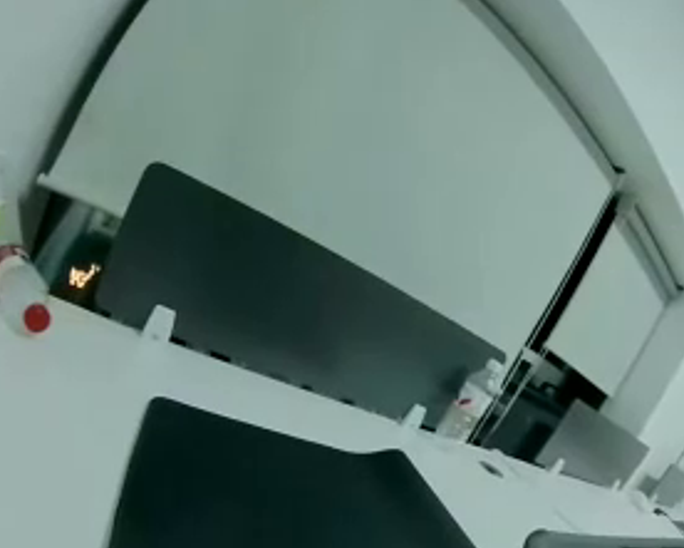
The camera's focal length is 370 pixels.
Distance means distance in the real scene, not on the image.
what is distance between the point at (586, 311) and the point at (140, 212)
Answer: Roughly 141.1 cm.
How much is the distance from the point at (246, 159) to the point at (236, 246)?
Answer: It's about 23.8 cm.
In this photo, does the point at (140, 212) lie less than 90 cm from the point the shot was taken from? Yes or no?
Answer: Yes.
What is the depth value of the point at (586, 311)?
Answer: It's 124.4 cm away.
Quick one: depth of the point at (246, 159)?
Answer: 75.7 cm or so.
